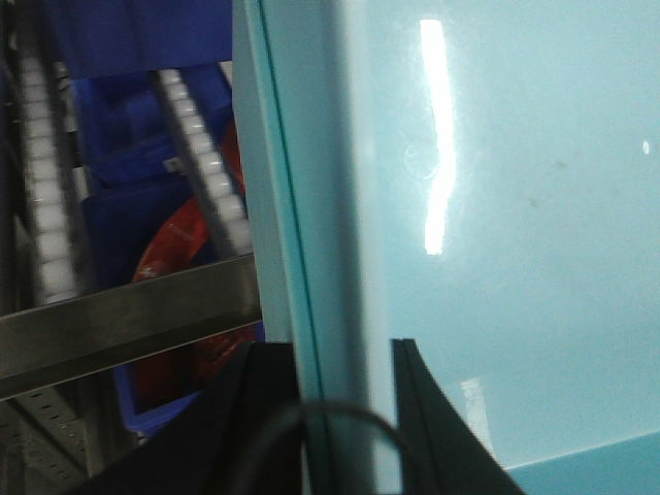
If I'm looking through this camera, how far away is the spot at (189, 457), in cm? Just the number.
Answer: 6.9
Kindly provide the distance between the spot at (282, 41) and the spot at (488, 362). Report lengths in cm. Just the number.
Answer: 14.2
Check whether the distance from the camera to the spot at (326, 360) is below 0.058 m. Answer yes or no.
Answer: no
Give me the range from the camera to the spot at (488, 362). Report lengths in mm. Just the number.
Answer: 187
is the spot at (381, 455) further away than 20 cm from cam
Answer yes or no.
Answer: no
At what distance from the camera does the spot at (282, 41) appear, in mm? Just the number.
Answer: 96
